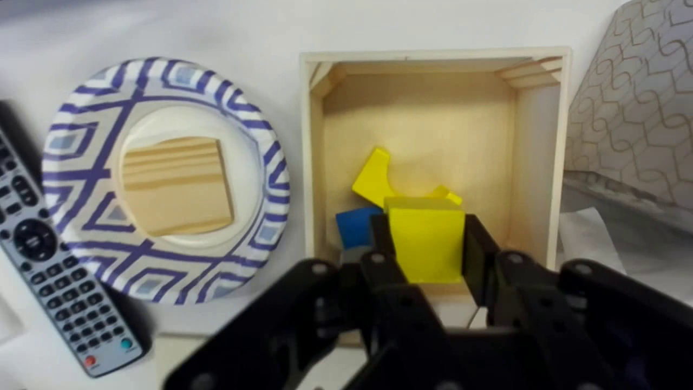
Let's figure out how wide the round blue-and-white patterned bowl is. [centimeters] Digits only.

14.5

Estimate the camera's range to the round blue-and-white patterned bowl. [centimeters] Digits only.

25.9

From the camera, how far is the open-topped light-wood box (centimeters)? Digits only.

25.1

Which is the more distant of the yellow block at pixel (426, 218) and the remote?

remote

